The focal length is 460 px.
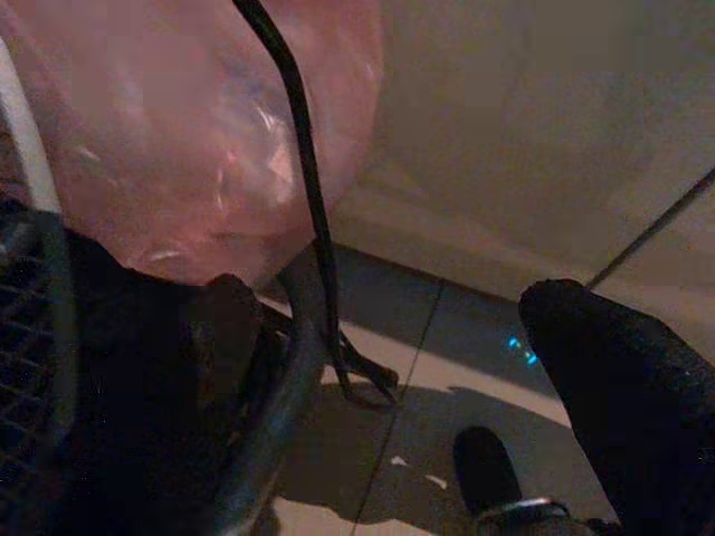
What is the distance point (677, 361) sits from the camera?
6.5 cm

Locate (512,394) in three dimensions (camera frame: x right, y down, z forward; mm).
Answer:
(203, 162, 597)

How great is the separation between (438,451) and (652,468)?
571 millimetres

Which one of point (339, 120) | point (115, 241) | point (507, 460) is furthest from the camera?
point (507, 460)

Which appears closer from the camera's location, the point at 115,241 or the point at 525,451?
the point at 115,241

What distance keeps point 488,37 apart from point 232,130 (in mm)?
177

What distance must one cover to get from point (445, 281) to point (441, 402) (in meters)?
0.17

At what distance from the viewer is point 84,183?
144 millimetres

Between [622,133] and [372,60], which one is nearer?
[372,60]

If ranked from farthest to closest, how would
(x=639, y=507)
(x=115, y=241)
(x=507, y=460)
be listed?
(x=507, y=460), (x=115, y=241), (x=639, y=507)

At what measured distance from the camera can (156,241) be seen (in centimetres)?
16.5

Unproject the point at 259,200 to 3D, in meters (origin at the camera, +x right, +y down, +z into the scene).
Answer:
(-0.041, -0.030, 0.183)

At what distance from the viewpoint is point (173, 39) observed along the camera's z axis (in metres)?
0.14

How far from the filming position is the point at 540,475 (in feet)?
1.86

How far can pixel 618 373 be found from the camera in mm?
71

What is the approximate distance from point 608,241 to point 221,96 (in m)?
0.38

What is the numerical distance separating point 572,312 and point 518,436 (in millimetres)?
563

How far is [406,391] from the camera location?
0.62m

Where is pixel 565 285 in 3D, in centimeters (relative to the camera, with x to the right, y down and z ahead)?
(4.5, 0.3, 9.7)

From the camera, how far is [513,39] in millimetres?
255

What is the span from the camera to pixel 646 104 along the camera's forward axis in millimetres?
257

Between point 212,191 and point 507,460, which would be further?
point 507,460

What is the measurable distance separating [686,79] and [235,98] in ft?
0.76
